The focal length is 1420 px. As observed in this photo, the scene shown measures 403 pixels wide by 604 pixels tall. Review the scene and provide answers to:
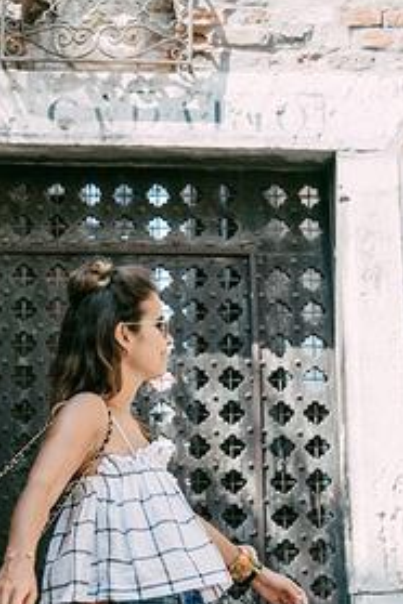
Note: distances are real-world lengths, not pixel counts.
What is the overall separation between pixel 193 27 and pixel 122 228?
2.36ft

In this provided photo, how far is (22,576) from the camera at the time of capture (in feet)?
10.1

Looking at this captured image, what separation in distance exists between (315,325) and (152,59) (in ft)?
3.48

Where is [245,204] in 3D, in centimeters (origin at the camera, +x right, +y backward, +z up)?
(15, -502, 34)

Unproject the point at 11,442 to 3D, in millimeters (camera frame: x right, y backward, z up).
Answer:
(-640, -4751, -474)

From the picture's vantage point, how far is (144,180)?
4994 millimetres

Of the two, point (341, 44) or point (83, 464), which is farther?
point (341, 44)

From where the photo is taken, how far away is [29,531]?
3.13 m

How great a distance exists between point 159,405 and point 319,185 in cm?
96

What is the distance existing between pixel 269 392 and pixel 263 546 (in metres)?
0.53

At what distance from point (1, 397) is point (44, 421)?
168 mm

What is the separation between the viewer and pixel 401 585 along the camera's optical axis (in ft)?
14.8

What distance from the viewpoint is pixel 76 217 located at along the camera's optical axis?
16.2 ft

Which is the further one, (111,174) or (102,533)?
(111,174)

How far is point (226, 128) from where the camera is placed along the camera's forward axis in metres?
4.82

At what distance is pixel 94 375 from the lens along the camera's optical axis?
346cm

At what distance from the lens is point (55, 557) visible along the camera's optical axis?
10.9ft

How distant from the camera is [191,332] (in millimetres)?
4889

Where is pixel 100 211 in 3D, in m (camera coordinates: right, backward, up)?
(-0.35, -4.96, 0.31)

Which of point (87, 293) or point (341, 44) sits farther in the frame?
point (341, 44)

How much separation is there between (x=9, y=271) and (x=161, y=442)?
59.0 inches
